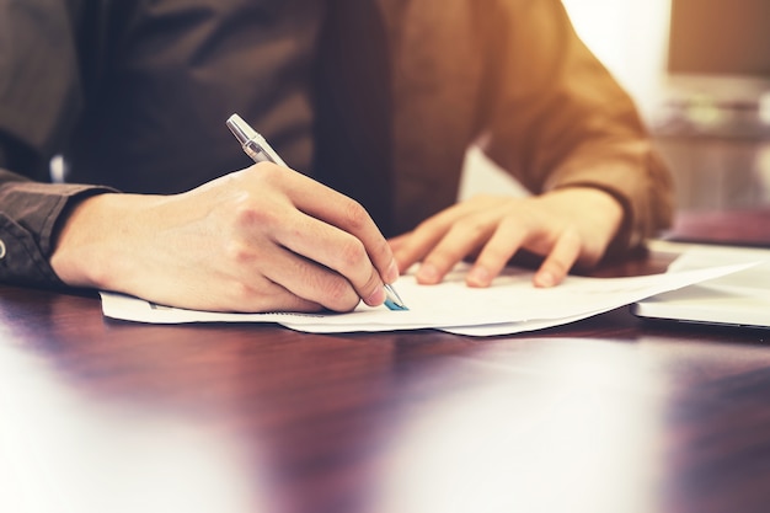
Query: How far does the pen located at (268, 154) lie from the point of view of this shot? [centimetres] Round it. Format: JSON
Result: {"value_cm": 59}
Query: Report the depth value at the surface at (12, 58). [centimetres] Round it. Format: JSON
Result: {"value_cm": 71}
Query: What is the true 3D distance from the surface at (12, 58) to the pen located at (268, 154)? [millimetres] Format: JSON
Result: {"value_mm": 204}
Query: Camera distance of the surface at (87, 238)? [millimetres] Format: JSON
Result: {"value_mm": 598}
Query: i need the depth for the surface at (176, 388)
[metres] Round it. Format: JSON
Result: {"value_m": 0.46}
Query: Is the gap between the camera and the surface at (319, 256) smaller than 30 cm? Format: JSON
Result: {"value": false}
